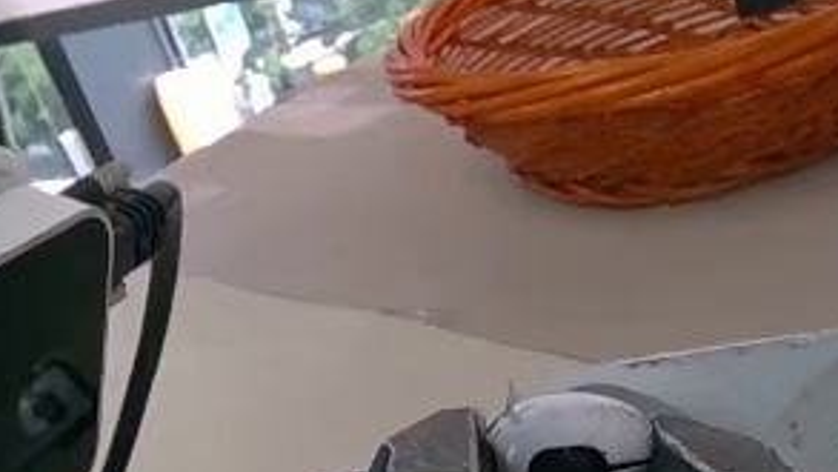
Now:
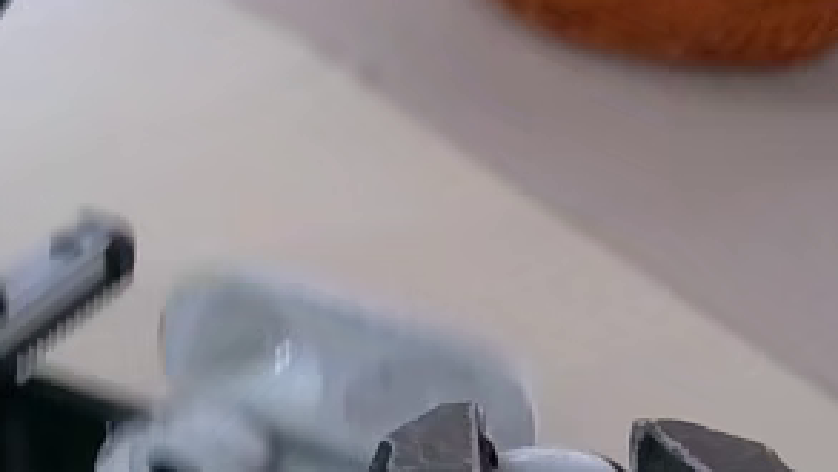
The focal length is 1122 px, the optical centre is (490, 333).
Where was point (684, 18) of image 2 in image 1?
[738, 133]
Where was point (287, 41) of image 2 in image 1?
[351, 314]
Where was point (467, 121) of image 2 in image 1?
[558, 323]
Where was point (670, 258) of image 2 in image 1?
hidden
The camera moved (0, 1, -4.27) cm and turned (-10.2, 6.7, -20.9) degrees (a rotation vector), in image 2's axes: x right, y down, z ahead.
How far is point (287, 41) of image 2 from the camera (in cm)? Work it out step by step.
In image 1: (351, 314)
Lens distortion: small
Corrected for the turn = (351, 314) rotated by (10.2, -6.7, 20.9) degrees = (267, 38)
Shift in x = 267 - 287 = -20 px
Pixels from centre = 267 - 490 = -223 px
Depth = (focal length × move right - pixels from centre × move ahead) / shift = (1122 × 0 - (-223) × (-4.27)) / (-20) = (0 - 952.21) / (-20) = -952.21 / (-20) = 47.6 cm
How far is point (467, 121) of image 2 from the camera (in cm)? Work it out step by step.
In image 1: (558, 323)
Lens distortion: small
Corrected for the turn = (558, 323) rotated by (10.2, -6.7, 20.9) degrees = (465, 127)
Shift in y = 127 - 121 = 6 px, too small to triangulate
Estimated depth ≈ 44.3 cm
